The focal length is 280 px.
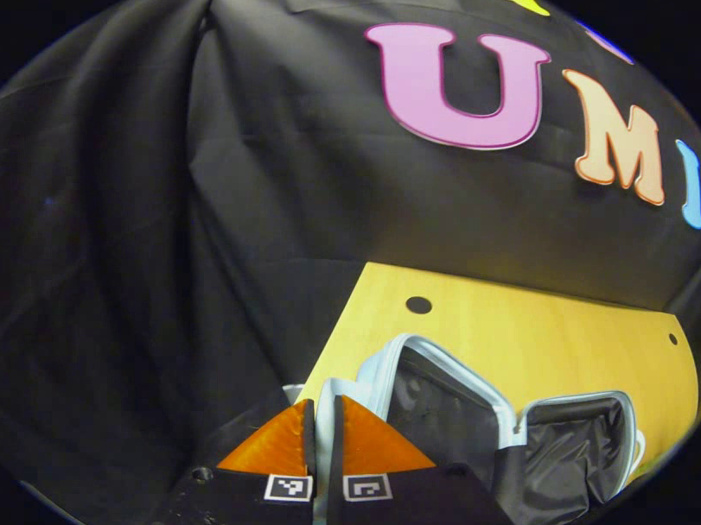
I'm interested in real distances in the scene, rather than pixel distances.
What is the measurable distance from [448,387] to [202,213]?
0.676 m

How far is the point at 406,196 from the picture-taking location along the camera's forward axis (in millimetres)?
582

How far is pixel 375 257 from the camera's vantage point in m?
0.695

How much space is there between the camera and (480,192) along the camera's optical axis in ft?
1.747

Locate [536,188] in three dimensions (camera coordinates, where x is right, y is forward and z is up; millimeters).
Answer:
(408, 486, 190)

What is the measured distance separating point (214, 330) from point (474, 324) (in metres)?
0.657

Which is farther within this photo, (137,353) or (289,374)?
(289,374)

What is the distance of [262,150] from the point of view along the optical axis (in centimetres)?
56.9

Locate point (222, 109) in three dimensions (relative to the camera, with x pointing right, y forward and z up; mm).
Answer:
(-284, 503, 417)

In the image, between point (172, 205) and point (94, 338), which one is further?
point (172, 205)

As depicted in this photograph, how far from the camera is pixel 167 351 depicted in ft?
1.676

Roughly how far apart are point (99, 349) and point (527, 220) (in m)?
0.944

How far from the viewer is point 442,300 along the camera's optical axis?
1.822 ft

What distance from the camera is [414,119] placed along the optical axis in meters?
0.464

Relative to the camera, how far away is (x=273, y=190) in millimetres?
629

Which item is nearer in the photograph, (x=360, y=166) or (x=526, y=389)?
(x=526, y=389)

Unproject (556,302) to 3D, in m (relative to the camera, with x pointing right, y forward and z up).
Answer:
(0.514, 0.542, -0.098)

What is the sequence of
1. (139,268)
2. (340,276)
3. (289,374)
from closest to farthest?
(139,268), (340,276), (289,374)

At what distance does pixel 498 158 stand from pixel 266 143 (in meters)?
0.499

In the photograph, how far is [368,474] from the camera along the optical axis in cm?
7.0

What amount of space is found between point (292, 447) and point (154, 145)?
65.4 centimetres

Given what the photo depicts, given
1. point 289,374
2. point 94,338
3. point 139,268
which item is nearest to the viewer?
point 94,338

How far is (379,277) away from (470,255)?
0.766ft
